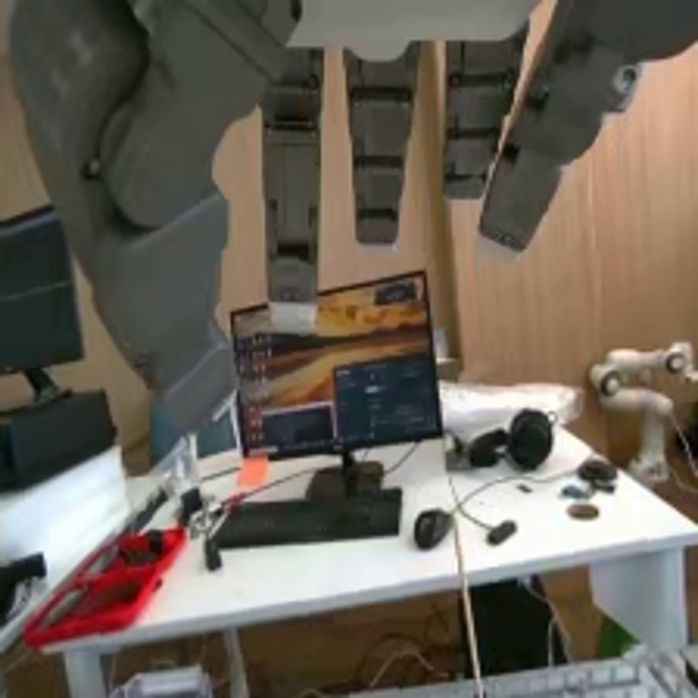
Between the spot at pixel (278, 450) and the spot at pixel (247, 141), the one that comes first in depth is the spot at pixel (278, 450).
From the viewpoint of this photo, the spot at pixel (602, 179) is 97.2 in away.
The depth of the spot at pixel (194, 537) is 40.2 in.
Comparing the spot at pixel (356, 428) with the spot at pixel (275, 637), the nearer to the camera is the spot at pixel (356, 428).
